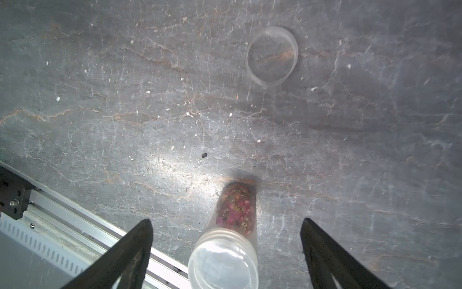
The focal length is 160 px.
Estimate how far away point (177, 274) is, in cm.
26.4
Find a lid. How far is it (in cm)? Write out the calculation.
Location: (222, 265)
Edge pixels: (189, 258), (256, 258)
Apparent span = 256 - 189 = 67 px
True span ≈ 5.4 cm
Depth = focal length * true span / apparent span = 160 * 5.4 / 67 = 12.9 cm
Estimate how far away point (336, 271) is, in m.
0.066
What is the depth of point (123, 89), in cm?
25.7
